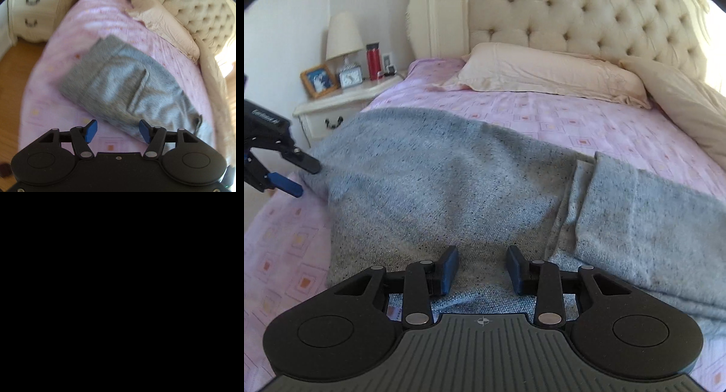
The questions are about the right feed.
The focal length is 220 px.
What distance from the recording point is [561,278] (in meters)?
0.08

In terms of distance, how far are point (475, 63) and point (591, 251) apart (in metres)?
0.56

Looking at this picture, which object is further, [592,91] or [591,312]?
[592,91]

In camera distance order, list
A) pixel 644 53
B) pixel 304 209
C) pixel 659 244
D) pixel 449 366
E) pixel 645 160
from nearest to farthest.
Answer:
1. pixel 449 366
2. pixel 659 244
3. pixel 304 209
4. pixel 645 160
5. pixel 644 53

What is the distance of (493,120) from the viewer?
34.4 centimetres

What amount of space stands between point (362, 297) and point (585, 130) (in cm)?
36.3

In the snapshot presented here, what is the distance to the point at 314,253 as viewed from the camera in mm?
145

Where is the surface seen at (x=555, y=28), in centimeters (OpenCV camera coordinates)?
(29.4, -68.0, 65.6)

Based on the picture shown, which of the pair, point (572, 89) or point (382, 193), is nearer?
point (382, 193)

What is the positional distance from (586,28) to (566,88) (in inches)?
17.30

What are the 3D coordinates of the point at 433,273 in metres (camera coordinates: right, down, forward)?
(-0.021, 0.032, 0.092)

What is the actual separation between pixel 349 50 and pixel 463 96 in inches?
29.64

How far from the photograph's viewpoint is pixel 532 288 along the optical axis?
8.7 cm

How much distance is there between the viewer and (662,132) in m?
0.36

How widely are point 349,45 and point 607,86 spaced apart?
1052 mm

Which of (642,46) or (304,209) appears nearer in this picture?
(304,209)

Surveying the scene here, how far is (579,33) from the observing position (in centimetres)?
64.8

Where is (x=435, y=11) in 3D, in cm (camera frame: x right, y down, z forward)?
(-19.0, -79.3, 67.8)

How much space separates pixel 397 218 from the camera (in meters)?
0.16

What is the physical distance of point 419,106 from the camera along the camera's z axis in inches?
16.82

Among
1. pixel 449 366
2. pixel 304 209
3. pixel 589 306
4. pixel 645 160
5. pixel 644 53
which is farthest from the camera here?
pixel 644 53

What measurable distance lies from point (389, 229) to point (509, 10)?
3.028 ft

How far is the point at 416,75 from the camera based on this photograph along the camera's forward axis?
28.18 inches
